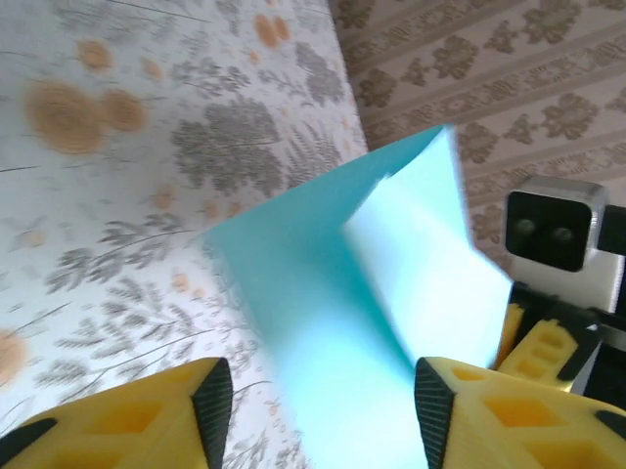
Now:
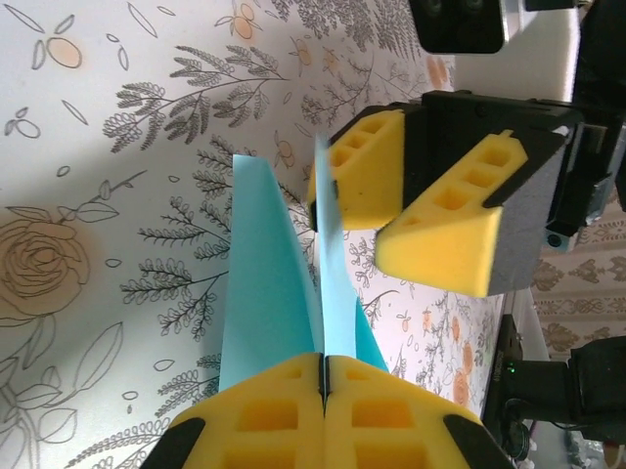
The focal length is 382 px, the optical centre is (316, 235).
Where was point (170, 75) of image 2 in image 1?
[99, 241]
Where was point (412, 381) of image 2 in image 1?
[272, 457]
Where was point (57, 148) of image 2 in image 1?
[15, 294]
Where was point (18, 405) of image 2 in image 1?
out of view
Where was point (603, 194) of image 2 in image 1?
moved
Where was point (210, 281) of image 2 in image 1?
[100, 373]
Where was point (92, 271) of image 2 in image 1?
[20, 366]
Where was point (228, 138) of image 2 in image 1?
[134, 276]
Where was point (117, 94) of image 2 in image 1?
[60, 258]
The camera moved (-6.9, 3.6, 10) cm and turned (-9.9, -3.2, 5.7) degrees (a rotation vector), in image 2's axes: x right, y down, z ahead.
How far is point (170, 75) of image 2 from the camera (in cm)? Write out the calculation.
Same point in image 1: (99, 241)
Lens distortion: small
With the camera's turn undone = (99, 241) rotated by (9.9, 3.2, -5.7) degrees = (123, 196)
Parallax in y = 196 - 75 = 121 px
Pixels from centre = 196 - 235 = -39 px
Depth = (focal length × move down - pixels from centre × move ahead) / parallax = (382 × 3.6 - (-39) × 10) / 121 = (1375.2 - (-390)) / 121 = 1765.2 / 121 = 14.6 cm
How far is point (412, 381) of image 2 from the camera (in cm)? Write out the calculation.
Same point in image 1: (272, 457)
Lens distortion: small
With the camera's turn undone = (272, 457) rotated by (9.9, 3.2, -5.7) degrees = (313, 377)
Parallax in x = 313 - 412 = -99 px
Pixels from centre = 313 - 316 = -3 px
Depth = (focal length × move right - pixels from centre × move ahead) / parallax = (382 × (-6.9) - (-3) × 10) / (-99) = (-2635.8 - (-30)) / (-99) = -2605.8 / (-99) = 26.3 cm
